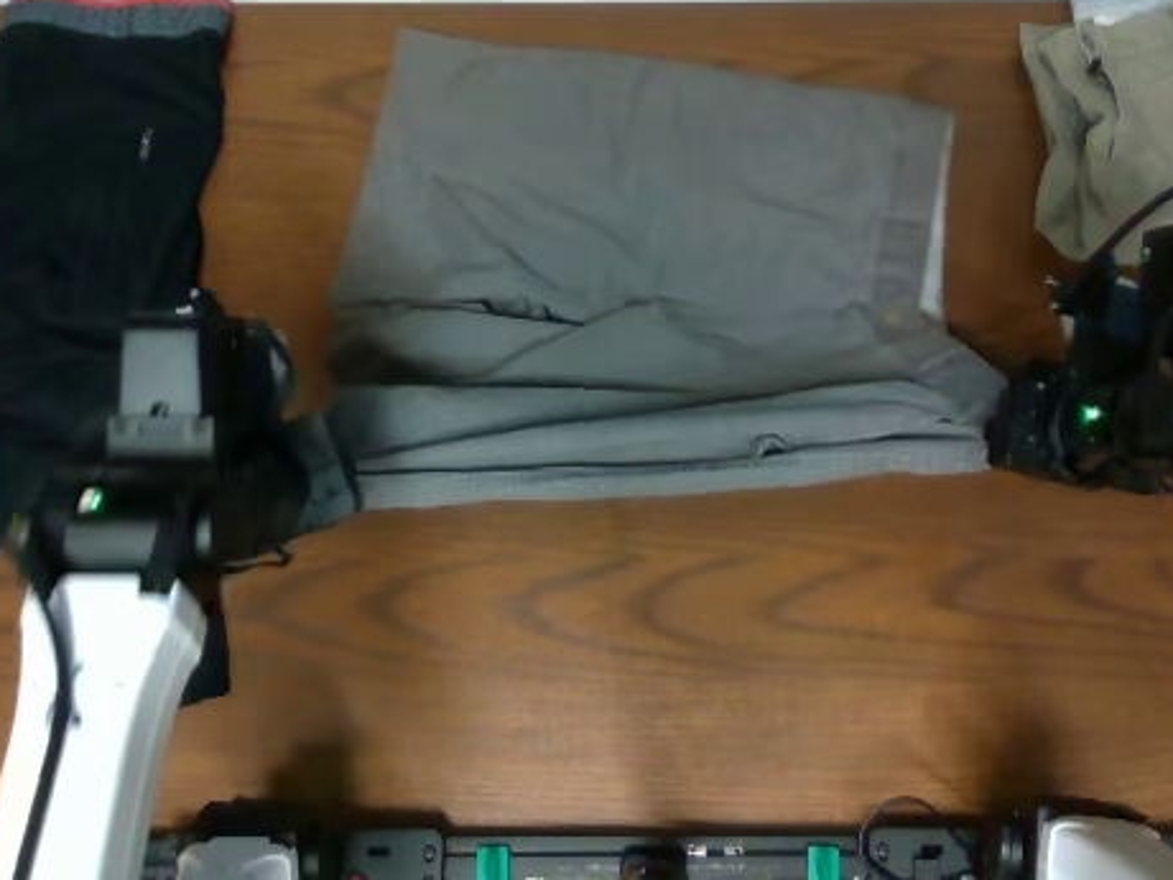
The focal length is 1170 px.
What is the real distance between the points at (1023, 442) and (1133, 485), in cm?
7.7
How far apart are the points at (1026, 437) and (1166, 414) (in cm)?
14.8
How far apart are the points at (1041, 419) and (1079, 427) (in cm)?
2.9
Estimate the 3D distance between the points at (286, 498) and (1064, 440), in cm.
44.5
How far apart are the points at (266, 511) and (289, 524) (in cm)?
4.5
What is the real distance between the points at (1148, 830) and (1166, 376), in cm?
30.4
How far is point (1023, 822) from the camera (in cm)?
70.9
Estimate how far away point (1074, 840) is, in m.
0.647
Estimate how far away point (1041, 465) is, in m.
0.681
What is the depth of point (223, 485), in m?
0.536
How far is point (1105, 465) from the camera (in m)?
0.651
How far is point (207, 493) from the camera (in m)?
0.521
